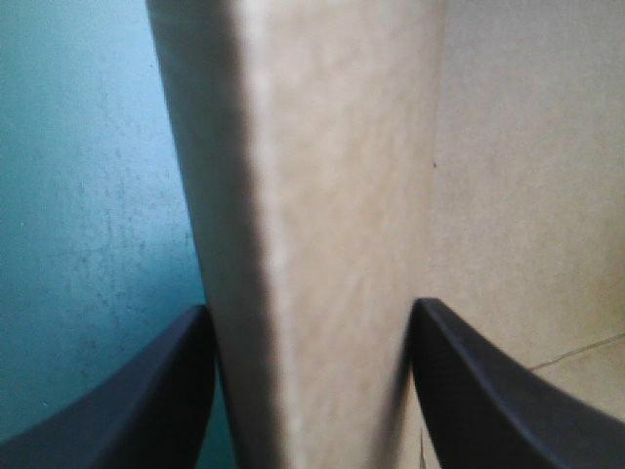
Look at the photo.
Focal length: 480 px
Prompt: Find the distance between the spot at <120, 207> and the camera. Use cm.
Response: 35.7 cm

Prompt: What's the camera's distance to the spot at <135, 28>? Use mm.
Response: 391 mm

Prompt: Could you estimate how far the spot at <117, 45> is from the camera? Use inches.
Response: 15.1 in

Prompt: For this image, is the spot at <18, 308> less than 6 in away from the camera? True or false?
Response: false

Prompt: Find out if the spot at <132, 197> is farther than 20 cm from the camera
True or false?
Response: true

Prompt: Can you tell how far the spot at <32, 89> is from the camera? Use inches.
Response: 13.9 in

